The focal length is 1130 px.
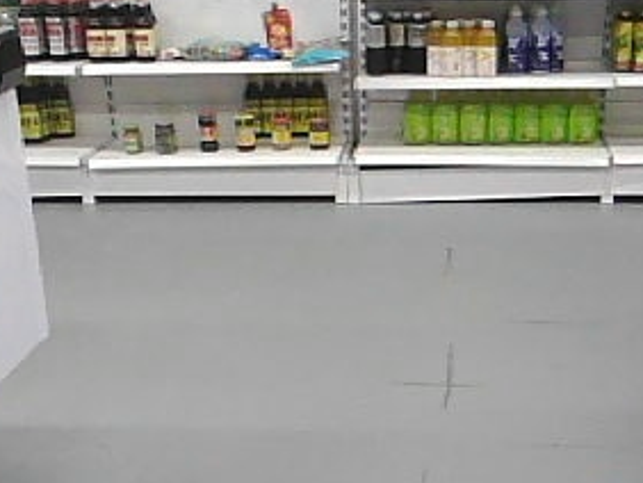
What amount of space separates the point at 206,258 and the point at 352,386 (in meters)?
1.07

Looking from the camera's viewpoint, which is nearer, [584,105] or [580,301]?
[580,301]

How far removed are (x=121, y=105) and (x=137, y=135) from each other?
28.4cm

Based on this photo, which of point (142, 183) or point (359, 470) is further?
point (142, 183)

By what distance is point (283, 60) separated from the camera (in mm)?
3984

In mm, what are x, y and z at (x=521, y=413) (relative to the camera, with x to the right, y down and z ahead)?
(418, 362, 2332)

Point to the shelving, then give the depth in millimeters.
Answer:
[587,19], 4094 millimeters

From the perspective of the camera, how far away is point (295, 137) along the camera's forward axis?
4.13 meters

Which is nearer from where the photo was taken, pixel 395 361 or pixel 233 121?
pixel 395 361

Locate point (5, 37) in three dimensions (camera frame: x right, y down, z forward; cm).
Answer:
(-47.9, -30.9, 179.5)

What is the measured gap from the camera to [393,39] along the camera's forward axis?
401.3 centimetres

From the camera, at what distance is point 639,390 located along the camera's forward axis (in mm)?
2417

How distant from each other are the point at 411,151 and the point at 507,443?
1.97 m

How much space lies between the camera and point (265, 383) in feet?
8.33

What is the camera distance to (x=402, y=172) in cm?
396.5

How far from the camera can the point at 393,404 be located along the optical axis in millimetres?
2406

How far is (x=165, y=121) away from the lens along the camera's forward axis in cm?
437.5

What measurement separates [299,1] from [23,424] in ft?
7.54
